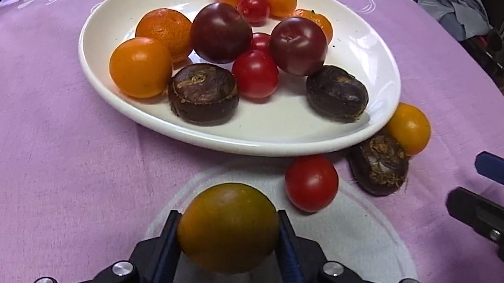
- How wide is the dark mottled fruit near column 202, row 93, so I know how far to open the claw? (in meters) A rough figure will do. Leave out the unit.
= 0.04
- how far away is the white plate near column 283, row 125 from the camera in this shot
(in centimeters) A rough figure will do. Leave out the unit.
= 17
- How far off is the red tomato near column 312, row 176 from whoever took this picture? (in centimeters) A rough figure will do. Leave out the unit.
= 13
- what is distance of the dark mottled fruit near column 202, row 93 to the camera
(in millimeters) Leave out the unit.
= 146
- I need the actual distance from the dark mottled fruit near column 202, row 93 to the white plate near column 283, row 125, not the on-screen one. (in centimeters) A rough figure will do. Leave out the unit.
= 5
